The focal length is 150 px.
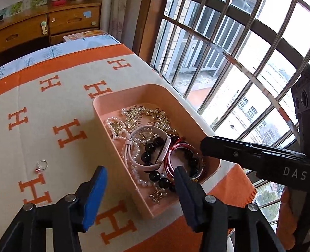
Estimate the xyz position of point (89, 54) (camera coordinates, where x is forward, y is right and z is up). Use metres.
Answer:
(0.355, -0.174, 0.201)

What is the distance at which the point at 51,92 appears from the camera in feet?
0.812

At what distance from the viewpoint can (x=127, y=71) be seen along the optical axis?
0.338 m

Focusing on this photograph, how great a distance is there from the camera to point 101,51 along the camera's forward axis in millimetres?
376

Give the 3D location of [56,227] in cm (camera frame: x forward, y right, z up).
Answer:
(4.6, -4.3, -4.6)

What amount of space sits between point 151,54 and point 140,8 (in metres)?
0.319

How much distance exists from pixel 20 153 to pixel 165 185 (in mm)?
228

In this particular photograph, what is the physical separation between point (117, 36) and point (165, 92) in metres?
0.906

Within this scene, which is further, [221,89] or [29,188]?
[221,89]

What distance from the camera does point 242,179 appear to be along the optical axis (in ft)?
0.790

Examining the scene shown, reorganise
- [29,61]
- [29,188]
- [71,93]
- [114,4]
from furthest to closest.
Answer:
[114,4] → [29,61] → [71,93] → [29,188]

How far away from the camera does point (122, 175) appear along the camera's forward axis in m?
0.187

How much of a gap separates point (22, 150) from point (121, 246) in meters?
0.204

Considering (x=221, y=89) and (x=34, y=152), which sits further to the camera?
(x=221, y=89)

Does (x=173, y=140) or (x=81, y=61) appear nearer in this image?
(x=173, y=140)

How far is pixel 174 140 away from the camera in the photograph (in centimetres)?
22.9

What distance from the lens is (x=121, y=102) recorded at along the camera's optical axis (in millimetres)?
247

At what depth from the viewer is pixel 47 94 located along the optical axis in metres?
0.241

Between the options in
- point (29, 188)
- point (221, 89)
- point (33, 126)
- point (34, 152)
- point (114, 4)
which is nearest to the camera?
point (29, 188)

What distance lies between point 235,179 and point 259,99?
1.257 ft

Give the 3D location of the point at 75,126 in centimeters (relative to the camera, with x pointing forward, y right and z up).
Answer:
(22.0, -12.9, 0.0)

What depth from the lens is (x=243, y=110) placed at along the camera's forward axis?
1.763 ft

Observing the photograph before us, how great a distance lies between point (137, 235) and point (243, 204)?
191mm
